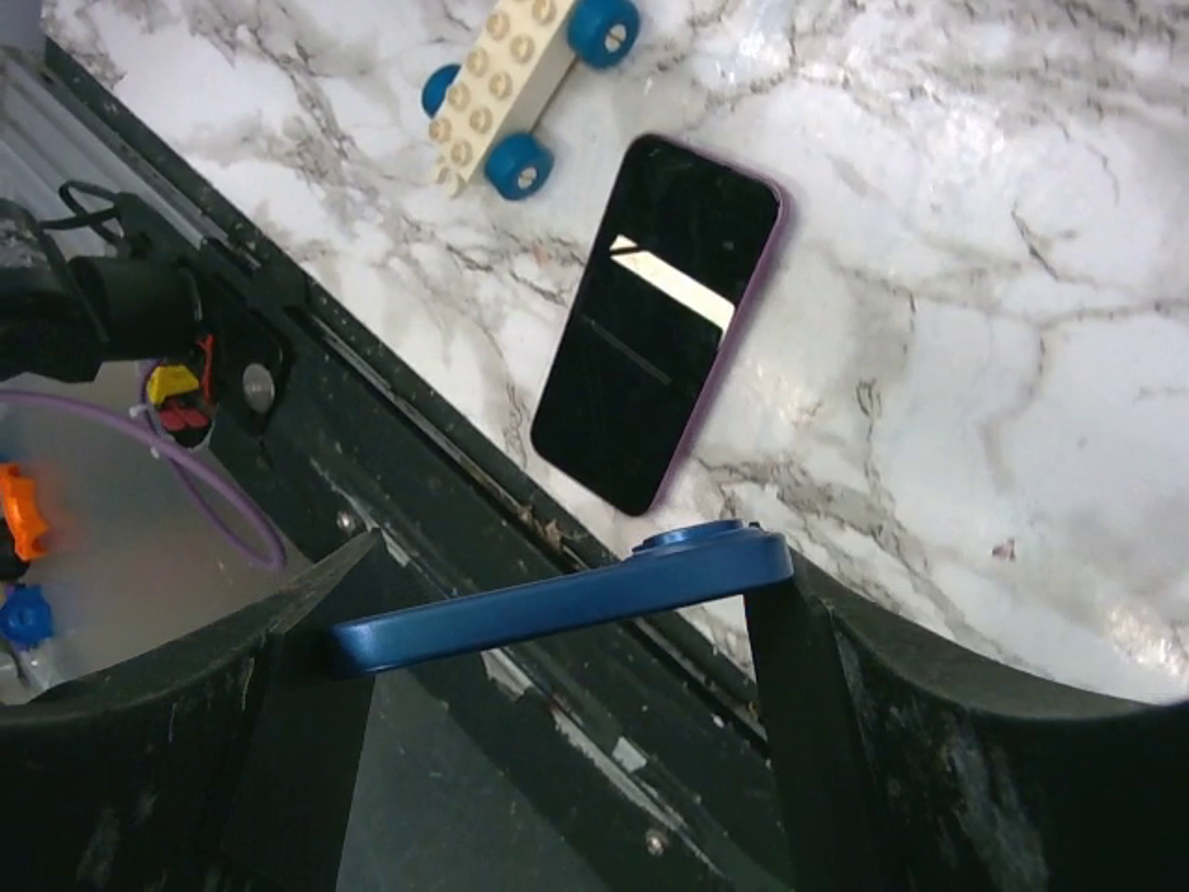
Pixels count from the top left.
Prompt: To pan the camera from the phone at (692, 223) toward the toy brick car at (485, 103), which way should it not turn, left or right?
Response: right

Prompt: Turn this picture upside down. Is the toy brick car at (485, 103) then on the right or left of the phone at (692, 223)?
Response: right

